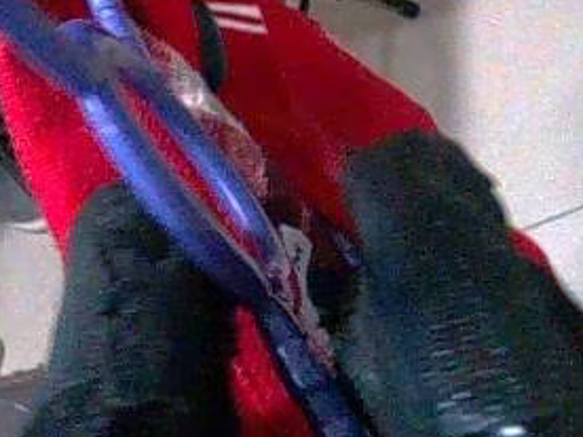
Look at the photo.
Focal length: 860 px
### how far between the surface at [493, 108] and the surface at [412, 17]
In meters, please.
0.207 meters

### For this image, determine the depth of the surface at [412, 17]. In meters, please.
1.180 meters

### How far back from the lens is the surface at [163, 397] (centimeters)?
6.5 centimeters

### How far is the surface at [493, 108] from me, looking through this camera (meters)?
1.054 meters

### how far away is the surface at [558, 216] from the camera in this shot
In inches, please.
37.9 inches

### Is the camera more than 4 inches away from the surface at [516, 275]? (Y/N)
N

